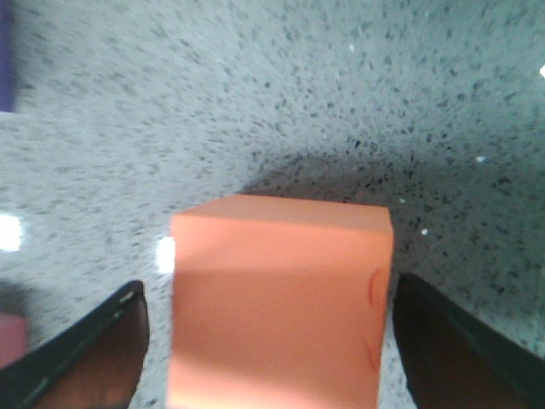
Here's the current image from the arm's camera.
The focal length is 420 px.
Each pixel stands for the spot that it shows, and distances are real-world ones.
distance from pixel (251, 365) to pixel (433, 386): 4.9 cm.
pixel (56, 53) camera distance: 18.8 cm.
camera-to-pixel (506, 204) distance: 15.5 cm.
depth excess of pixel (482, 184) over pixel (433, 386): 6.2 cm.
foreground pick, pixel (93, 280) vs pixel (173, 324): Pixel (173, 324).
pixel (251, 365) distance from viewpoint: 11.9 cm.
